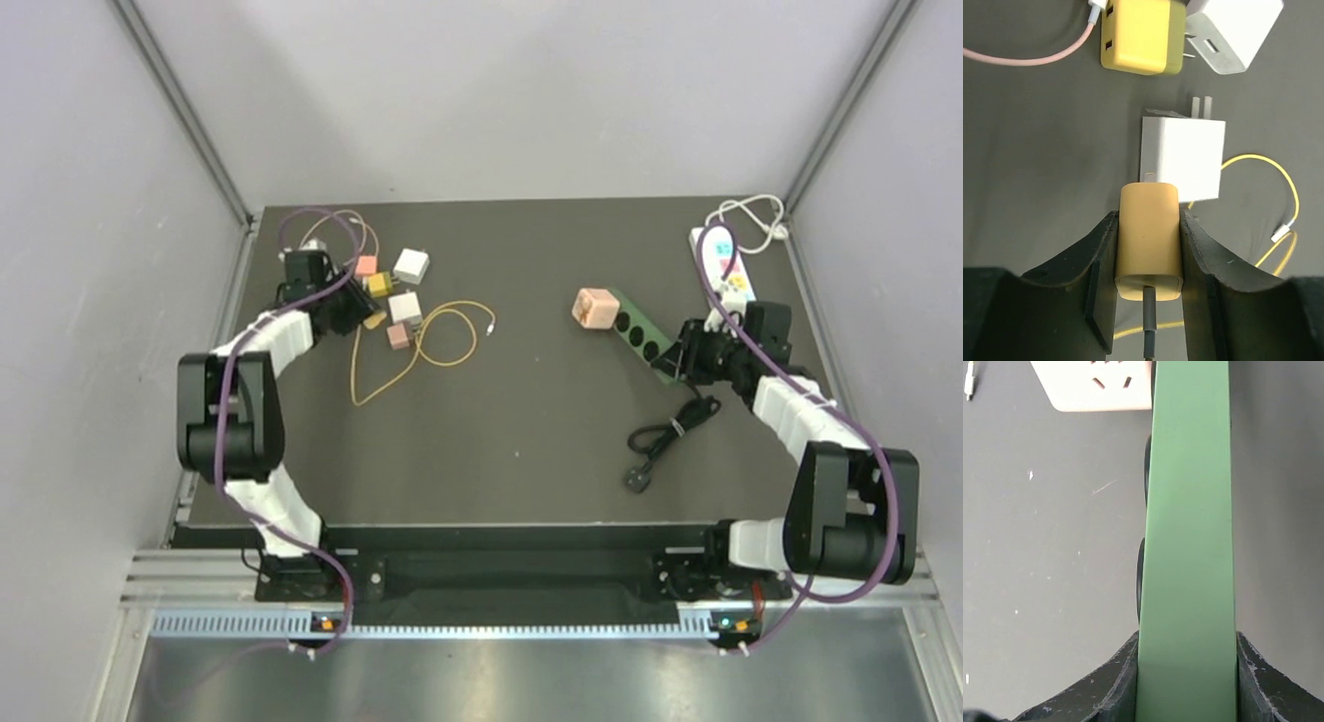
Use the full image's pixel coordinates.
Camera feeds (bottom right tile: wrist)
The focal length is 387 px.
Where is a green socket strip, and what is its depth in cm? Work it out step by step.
Position in the image: (1187, 545)
Opposite edges: (1142, 584), (1234, 584)
Size in pixels = 1234 - 1142 = 92 px
Actual size ≈ 2.7 cm
Distance = focal length * actual size / size in pixels = 387 * 2.7 / 92 = 11.4 cm
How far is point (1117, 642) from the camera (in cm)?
25.9
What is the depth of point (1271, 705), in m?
0.082
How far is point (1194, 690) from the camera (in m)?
0.105
